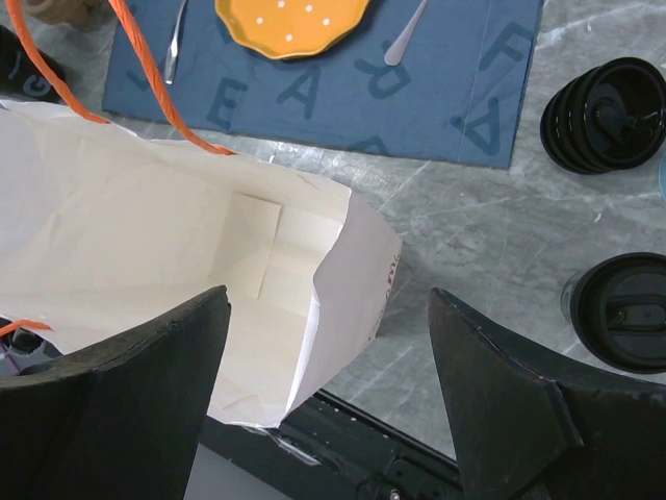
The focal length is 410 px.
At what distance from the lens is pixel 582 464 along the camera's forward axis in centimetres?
5.8

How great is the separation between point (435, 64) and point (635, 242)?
26.3 centimetres

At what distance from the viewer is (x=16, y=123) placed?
224 mm

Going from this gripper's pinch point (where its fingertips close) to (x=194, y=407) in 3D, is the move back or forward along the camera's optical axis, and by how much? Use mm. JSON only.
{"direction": "back", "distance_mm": 32}

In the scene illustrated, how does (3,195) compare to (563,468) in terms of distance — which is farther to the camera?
(3,195)

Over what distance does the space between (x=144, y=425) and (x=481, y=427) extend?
7.6cm

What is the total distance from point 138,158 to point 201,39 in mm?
261

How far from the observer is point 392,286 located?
43.4 cm

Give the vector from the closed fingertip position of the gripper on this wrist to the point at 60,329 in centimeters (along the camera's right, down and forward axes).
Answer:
(-15.3, 2.8, 8.0)

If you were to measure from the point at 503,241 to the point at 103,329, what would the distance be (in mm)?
353

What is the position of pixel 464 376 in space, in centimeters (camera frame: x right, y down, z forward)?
(3.2, 3.4, 10.6)

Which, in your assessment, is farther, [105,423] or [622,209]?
[622,209]

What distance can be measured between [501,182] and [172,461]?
0.390 meters

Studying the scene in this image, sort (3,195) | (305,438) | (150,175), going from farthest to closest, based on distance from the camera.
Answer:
1. (305,438)
2. (150,175)
3. (3,195)

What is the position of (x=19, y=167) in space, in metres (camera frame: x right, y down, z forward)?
(-0.186, -0.047, 0.234)

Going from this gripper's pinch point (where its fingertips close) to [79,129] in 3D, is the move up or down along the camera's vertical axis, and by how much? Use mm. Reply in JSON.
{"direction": "up", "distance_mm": 88}

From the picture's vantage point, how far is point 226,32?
48.6cm

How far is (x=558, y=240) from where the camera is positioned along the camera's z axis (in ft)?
1.304

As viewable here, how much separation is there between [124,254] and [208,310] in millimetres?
253

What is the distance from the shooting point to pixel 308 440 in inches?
17.64

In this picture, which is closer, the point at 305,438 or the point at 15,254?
the point at 15,254

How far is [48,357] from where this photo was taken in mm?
535

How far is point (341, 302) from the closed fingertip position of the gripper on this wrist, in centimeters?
7.6

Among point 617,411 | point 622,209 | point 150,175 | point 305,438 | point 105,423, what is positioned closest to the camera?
point 617,411

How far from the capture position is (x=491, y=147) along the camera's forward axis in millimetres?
411

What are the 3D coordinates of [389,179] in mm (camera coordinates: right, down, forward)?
(52, -73, 439)

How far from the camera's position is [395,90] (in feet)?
1.433
